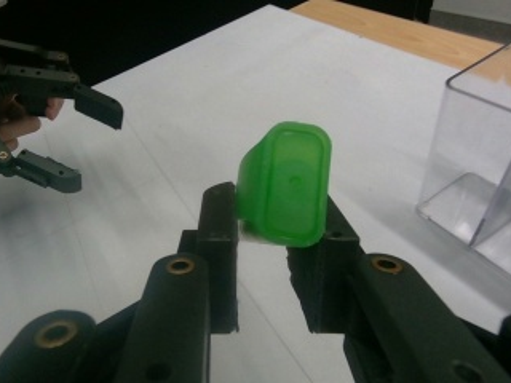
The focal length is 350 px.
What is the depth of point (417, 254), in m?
0.221
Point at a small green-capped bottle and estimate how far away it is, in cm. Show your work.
Location: (285, 187)
Edges: (277, 243), (288, 121)
Size in pixels = √((288 − 277)² + (243 − 121)²) = 122 px
Real size ≈ 2.7 cm
Distance = focal length × real size ÷ size in pixels = 350 × 2.7 ÷ 122 = 7.7 cm
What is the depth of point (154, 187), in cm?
32.1
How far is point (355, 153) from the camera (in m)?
0.294
